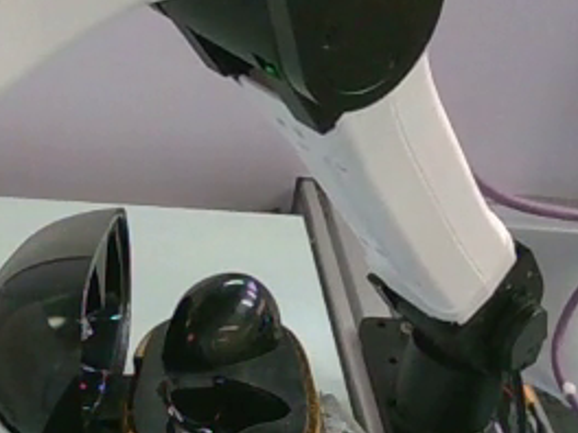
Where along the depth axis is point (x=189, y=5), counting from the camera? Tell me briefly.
It's roughly 12.3 in from the lens.
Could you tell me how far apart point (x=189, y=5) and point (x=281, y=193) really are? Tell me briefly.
Just about 21.7 in.
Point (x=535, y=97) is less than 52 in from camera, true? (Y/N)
Y.
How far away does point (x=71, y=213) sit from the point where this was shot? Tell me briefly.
The camera is 29.9 in from point (x=71, y=213).
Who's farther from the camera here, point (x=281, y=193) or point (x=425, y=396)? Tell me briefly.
Point (x=281, y=193) is further.
